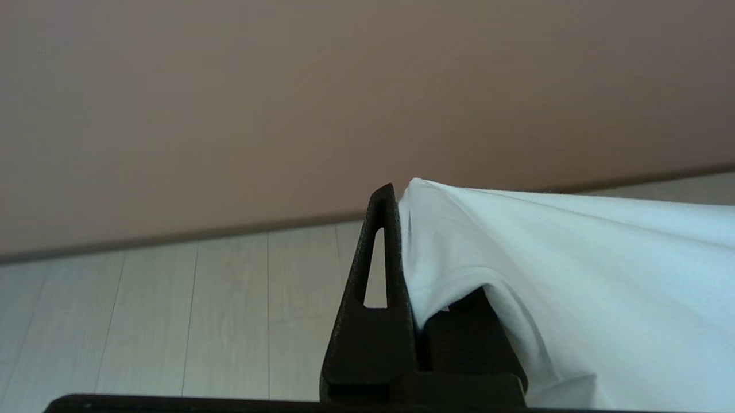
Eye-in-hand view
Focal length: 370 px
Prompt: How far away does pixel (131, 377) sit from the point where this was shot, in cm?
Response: About 80.1 centimetres

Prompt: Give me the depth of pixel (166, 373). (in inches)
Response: About 31.5 inches

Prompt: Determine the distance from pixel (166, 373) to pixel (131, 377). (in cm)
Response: About 7.8 centimetres

